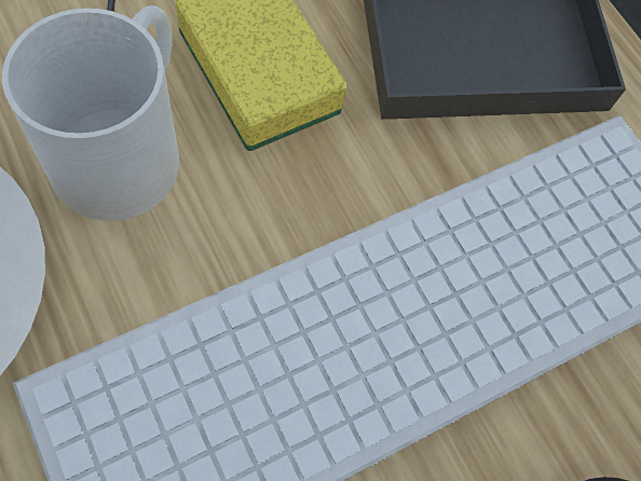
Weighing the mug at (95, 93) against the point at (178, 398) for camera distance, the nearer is the point at (178, 398).
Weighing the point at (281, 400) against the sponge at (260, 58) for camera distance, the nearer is the point at (281, 400).
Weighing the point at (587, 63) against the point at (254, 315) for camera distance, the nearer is the point at (254, 315).
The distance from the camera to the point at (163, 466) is 16.0 inches.
